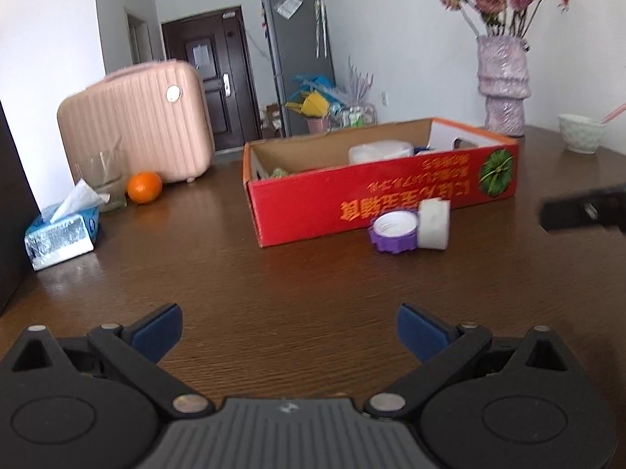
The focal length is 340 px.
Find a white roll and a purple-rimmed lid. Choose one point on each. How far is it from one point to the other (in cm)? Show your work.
White roll: at (433, 222), depth ≈ 26.7 cm
Purple-rimmed lid: at (393, 232), depth ≈ 28.5 cm
Offset in the image plane ≈ 3.2 cm
Depth offset = 28.5 - 26.7 = 1.8 cm
Straight-line distance = √(offset in the image plane² + depth offset²) = √(3.2² + 1.8²) = 3.7 cm
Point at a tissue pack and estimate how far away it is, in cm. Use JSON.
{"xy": [63, 232], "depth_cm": 37.8}
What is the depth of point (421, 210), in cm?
27.6
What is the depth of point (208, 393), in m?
0.18
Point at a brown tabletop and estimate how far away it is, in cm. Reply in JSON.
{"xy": [283, 282], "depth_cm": 28.1}
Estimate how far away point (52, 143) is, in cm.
240.2
